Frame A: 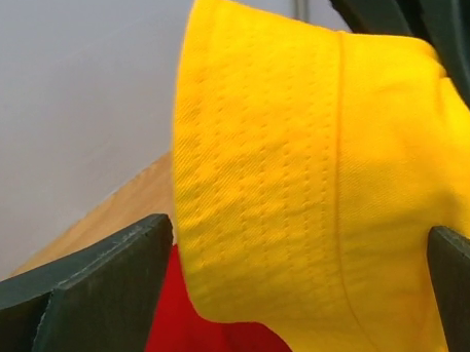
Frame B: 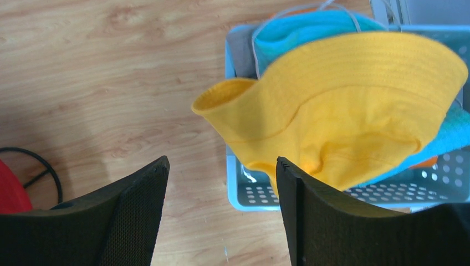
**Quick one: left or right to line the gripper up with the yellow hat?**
right

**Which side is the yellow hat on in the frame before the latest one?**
right

